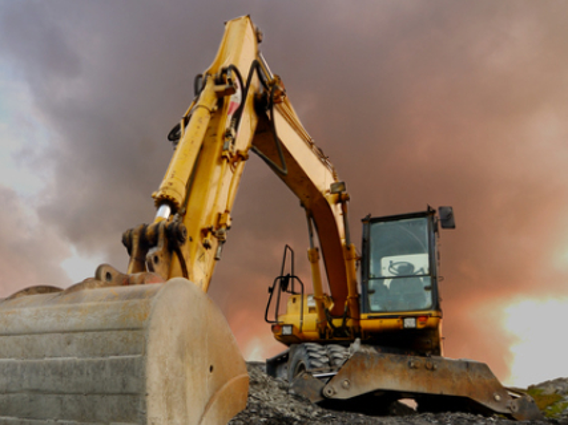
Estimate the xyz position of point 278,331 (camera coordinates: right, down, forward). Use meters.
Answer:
(-0.07, 1.48, 8.23)

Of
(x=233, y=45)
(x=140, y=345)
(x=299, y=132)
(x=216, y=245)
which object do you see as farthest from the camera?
(x=299, y=132)

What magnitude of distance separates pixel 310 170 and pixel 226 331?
4456 mm

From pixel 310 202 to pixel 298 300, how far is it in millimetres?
1636

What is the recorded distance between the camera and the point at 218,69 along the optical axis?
523 centimetres

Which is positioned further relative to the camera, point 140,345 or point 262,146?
point 262,146

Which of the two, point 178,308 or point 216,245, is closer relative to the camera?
point 178,308

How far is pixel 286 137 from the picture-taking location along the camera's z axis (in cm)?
645

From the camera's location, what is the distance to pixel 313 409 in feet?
15.4

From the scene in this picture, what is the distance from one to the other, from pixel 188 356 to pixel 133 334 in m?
0.27

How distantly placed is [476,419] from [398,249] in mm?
2498

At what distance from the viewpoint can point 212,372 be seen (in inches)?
105

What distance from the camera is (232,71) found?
16.7 feet

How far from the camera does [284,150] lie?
6.51 m

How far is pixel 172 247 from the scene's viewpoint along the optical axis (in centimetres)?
370

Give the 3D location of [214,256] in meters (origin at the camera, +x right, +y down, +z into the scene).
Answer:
(-0.47, 0.30, 4.43)

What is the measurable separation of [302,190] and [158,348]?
5.13 metres

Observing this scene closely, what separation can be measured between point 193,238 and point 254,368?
1508mm

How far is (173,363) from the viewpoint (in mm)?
2379

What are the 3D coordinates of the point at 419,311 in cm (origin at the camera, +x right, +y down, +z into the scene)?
(139, 103, 707)

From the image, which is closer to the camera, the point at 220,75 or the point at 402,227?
the point at 220,75

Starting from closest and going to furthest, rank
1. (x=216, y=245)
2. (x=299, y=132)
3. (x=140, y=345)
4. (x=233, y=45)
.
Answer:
(x=140, y=345)
(x=216, y=245)
(x=233, y=45)
(x=299, y=132)

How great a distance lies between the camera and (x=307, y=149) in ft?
23.4
